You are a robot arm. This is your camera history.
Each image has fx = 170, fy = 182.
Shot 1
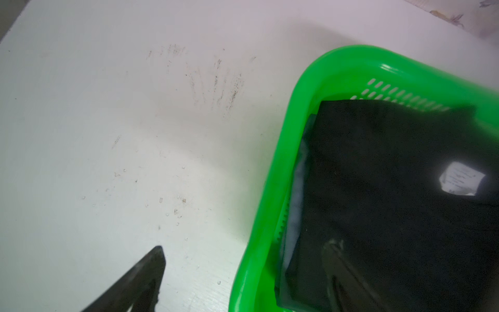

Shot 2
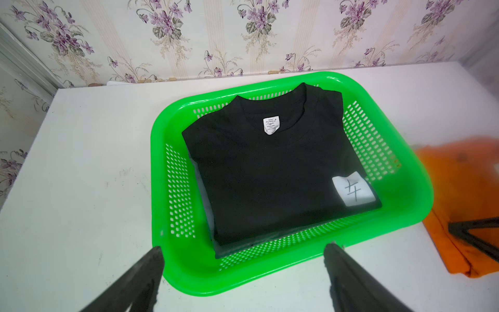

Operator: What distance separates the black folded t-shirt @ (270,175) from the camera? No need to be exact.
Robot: 29 cm.
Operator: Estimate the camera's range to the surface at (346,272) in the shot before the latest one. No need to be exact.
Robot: 8 cm.
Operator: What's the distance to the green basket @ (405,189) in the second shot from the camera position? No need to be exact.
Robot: 25 cm.
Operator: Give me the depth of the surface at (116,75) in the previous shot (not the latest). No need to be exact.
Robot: 23 cm.
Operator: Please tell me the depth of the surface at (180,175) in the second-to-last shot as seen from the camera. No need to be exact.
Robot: 22 cm.
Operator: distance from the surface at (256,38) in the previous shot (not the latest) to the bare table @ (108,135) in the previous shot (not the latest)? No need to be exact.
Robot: 23 cm.
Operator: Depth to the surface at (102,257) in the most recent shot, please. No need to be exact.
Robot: 28 cm.
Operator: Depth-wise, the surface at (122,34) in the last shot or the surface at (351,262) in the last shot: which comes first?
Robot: The surface at (351,262) in the last shot.
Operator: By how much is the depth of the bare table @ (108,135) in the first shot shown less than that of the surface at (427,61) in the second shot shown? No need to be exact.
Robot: 33 cm.
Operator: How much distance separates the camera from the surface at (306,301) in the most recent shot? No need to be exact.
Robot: 26 cm.
